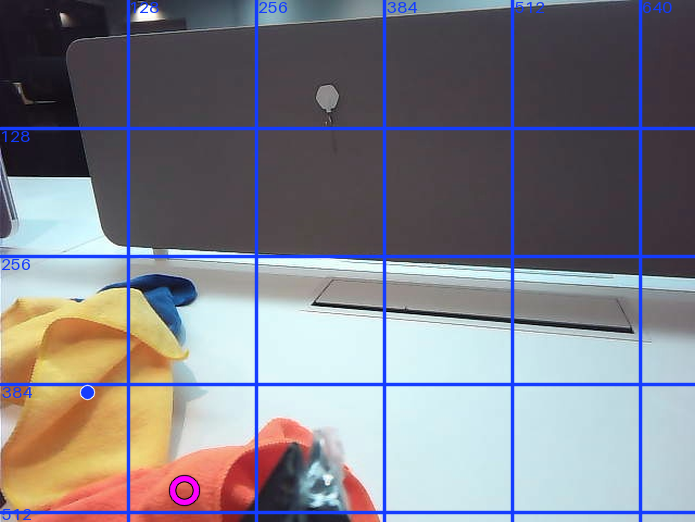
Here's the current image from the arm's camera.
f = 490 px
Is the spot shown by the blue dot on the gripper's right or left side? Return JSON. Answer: {"estimate": "left"}
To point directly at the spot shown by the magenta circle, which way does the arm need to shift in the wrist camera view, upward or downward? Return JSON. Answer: {"estimate": "down"}
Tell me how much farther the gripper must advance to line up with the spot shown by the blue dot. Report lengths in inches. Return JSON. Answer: {"estimate_in": 7.6}
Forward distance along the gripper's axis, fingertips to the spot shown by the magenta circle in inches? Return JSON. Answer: {"estimate_in": 3.7}
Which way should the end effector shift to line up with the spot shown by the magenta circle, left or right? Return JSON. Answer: {"estimate": "left"}
